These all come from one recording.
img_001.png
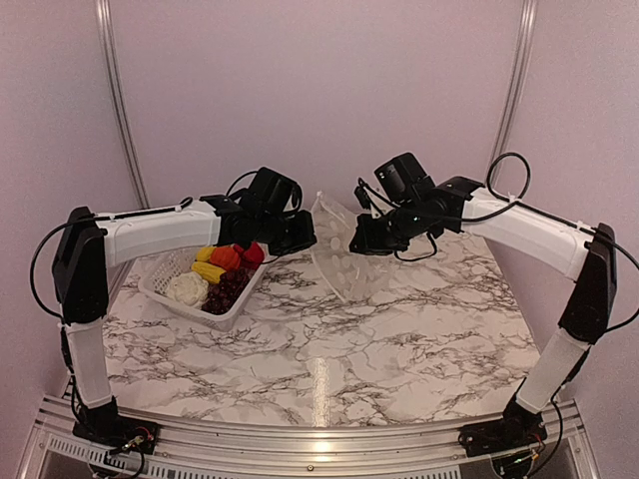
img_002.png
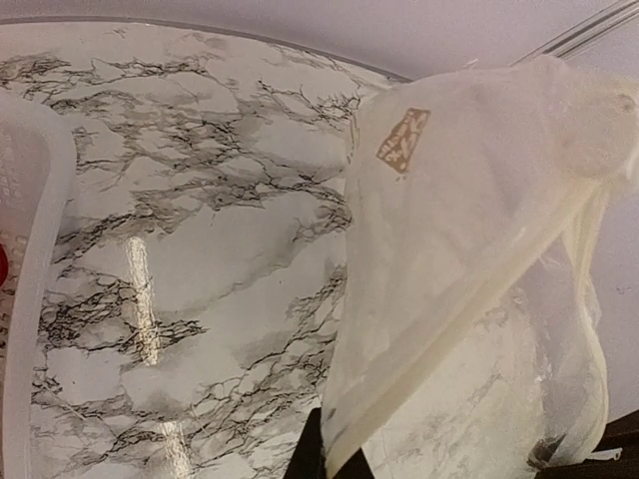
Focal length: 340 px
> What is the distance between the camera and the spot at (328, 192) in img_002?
Maybe 13.7 inches.
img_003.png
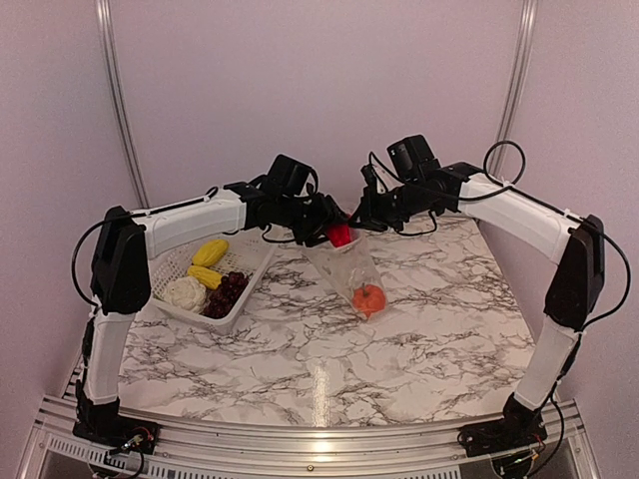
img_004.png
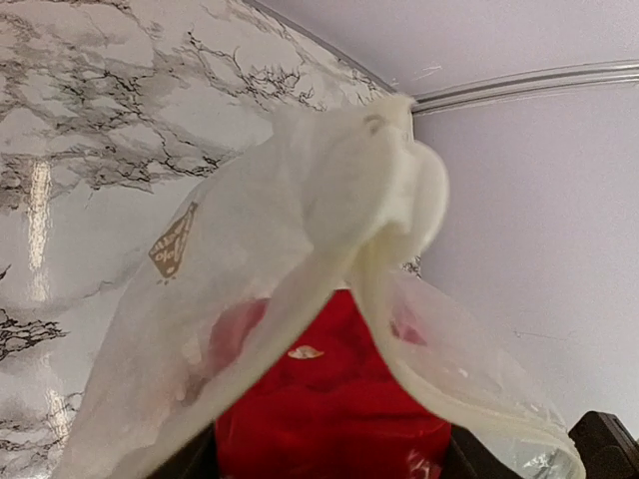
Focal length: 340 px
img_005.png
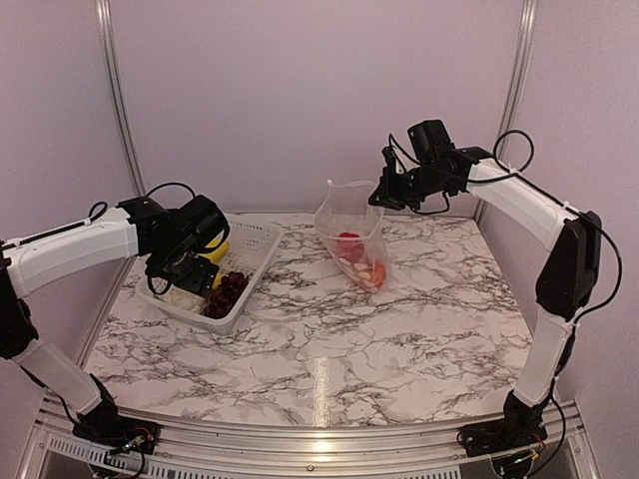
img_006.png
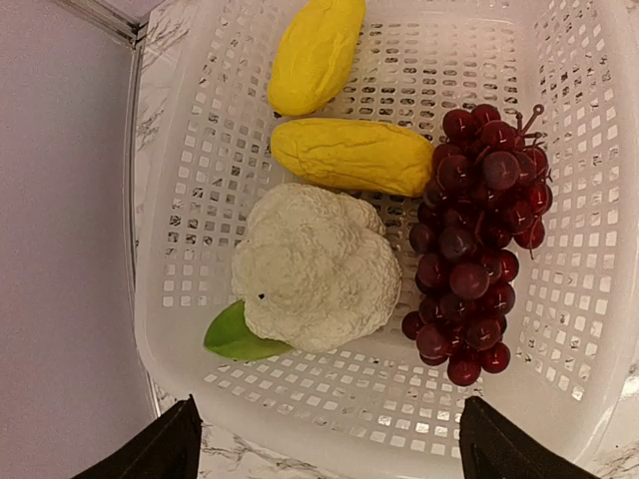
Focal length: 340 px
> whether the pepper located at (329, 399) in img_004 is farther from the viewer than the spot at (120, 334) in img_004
No.
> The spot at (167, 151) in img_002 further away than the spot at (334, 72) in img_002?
No.
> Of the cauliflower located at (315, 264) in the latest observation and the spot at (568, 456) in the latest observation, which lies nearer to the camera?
The spot at (568, 456) in the latest observation is nearer.
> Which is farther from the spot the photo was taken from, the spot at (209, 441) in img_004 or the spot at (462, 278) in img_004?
That's the spot at (462, 278) in img_004.
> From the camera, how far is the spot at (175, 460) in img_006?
About 3.0 inches from the camera.
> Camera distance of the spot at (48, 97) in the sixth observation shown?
I'd say 11.7 inches.
